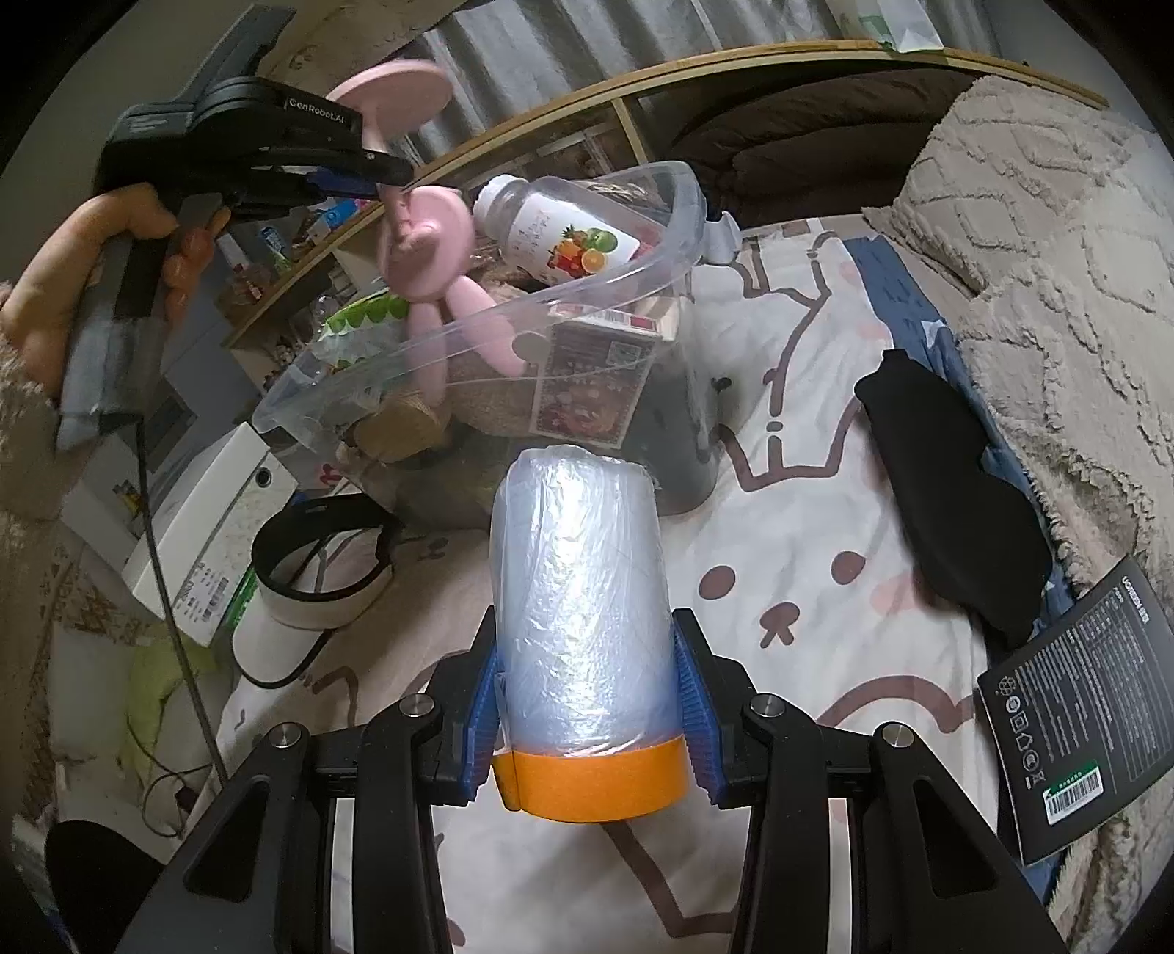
> Suppose the camera faces due south. Is the black pouch on the east or west side of the roll?
West.
> Using a camera frame where z increases straight out from the lens, is the z value of the roll larger than that of the black pouch?
No.
> If I poke the left side of the roll, as seen in the image, does it move closer to the black pouch?
Yes.
> If the two objects were slid sideways until they lined up along the camera's line of sight, which would block the other from view, the roll or the black pouch?
The roll.
